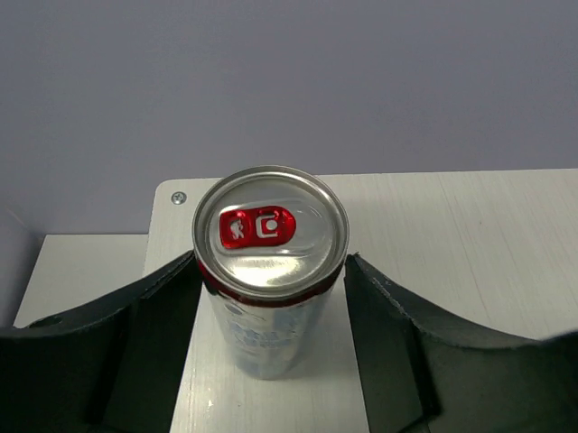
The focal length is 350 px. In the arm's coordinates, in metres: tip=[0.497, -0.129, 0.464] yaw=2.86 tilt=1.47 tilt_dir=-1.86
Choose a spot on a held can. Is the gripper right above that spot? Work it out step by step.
Held can: at (271, 239)
Spot straight below the gripper: (273, 260)
Offset right in the picture ≈ -0.001 m
Offset up in the picture ≈ -0.009 m, ignoring height (the point only appears above the landing spot because of the viewpoint)
Picture right, in the arm's axes = (cos(yaw), sin(yaw)) = (cos(2.86), sin(2.86)) = (-0.961, 0.278)
Picture up, in the arm's axes = (-sin(yaw), cos(yaw)) = (-0.278, -0.961)
Move = offset right * picture right + offset up * picture up = -0.001 * (-0.961, 0.278) + (-0.009) * (-0.278, -0.961) = (0.003, 0.008) m
Target = tip + move = (0.497, -0.129) + (0.003, 0.008) = (0.500, -0.121) m
Distance to move = sqrt(0.003^2 + 0.008^2) = 0.009 m
Lined up (within 0.02 m)? 0.009 < 0.02, so yes
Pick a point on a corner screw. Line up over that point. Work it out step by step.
Corner screw: at (179, 198)
Spot straight below the gripper: (273, 260)
Offset right in the picture ≈ -0.077 m
Offset up in the picture ≈ 0.103 m
Picture right, in the arm's axes = (cos(yaw), sin(yaw)) = (cos(2.86), sin(2.86)) = (-0.961, 0.278)
Picture up, in the arm's axes = (-sin(yaw), cos(yaw)) = (-0.278, -0.961)
Move = offset right * picture right + offset up * picture up = -0.077 * (-0.961, 0.278) + 0.103 * (-0.278, -0.961) = (0.045, -0.120) m
Target = tip + move = (0.497, -0.129) + (0.045, -0.120) = (0.542, -0.249) m
Distance to move = sqrt(0.045^2 + (-0.120)^2) = 0.128 m
Already lined up (within 0.02 m)? 0.128 >= 0.02, so no
